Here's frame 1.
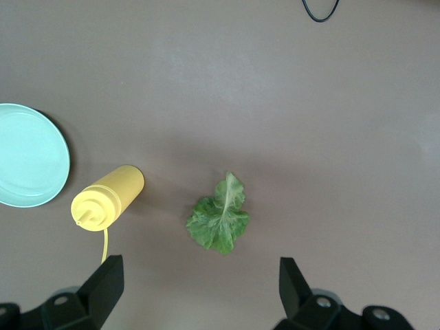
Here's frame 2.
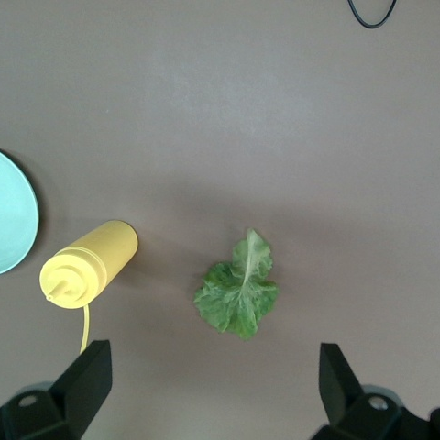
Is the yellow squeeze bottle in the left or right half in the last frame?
left
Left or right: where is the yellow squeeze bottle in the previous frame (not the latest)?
left
